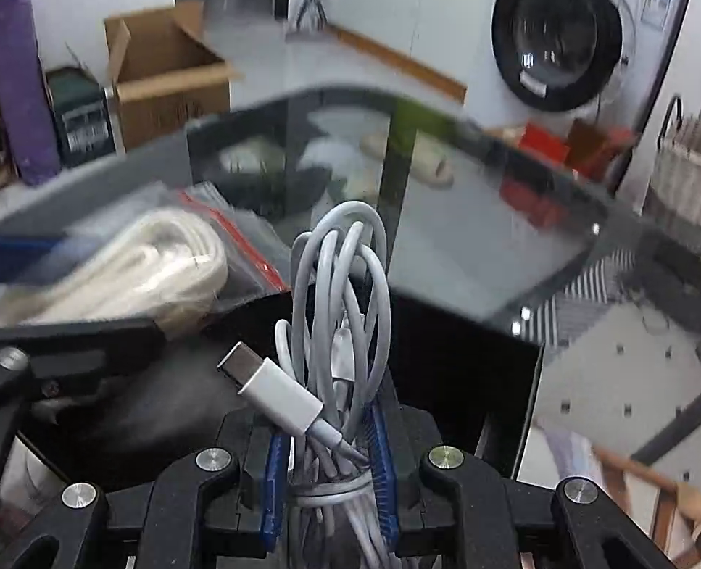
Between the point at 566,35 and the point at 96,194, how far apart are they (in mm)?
1272

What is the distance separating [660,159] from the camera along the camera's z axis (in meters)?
0.75

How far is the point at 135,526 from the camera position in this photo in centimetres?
6.2

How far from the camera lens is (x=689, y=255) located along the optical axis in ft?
1.10

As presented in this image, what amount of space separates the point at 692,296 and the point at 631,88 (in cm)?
92.0

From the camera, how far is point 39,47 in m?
0.96

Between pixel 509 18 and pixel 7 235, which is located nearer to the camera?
pixel 7 235

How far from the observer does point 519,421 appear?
0.13 metres

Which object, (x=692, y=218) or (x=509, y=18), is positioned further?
(x=509, y=18)

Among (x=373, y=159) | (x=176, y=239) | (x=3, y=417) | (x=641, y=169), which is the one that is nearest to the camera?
(x=3, y=417)

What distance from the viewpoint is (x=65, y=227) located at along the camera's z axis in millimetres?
301

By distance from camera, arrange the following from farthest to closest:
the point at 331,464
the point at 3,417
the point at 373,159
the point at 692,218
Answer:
1. the point at 692,218
2. the point at 373,159
3. the point at 331,464
4. the point at 3,417

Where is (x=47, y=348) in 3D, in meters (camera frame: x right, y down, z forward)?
(-0.070, 0.016, 0.086)

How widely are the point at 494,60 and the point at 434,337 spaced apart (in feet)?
4.47

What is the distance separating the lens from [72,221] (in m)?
0.30

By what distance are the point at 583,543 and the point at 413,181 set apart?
0.43m

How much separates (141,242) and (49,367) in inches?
2.26

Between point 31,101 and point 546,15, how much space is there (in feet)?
4.75

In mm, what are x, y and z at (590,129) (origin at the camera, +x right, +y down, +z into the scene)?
(655, -409, 1025)

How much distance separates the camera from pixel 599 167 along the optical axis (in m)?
0.98

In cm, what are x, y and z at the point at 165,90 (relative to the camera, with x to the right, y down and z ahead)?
(-44.3, -46.8, 93.5)

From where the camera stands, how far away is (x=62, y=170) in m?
1.03

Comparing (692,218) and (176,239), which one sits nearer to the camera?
(176,239)
